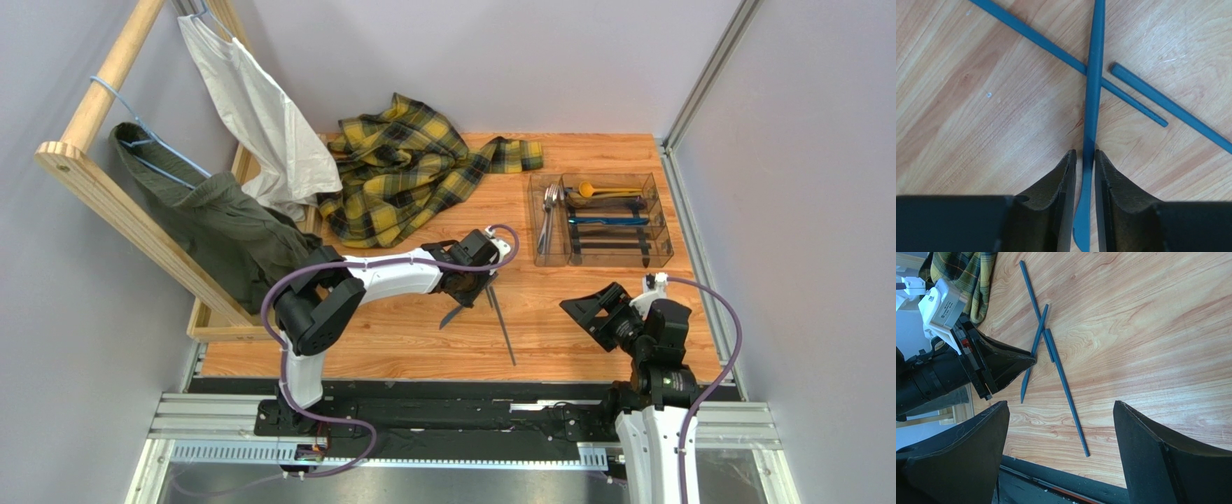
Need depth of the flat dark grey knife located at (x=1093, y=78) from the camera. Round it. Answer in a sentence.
The camera is 13 centimeters from the flat dark grey knife located at (x=1093, y=78).
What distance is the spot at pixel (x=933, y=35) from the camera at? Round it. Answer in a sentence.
Its depth is about 13 centimeters.
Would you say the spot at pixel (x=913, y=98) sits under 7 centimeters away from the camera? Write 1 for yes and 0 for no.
0
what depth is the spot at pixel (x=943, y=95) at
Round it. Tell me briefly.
Depth: 15 centimeters.
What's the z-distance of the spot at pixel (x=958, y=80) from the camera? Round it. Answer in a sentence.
It's 14 centimeters away.
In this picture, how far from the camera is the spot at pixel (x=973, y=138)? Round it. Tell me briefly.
Approximately 16 centimeters.
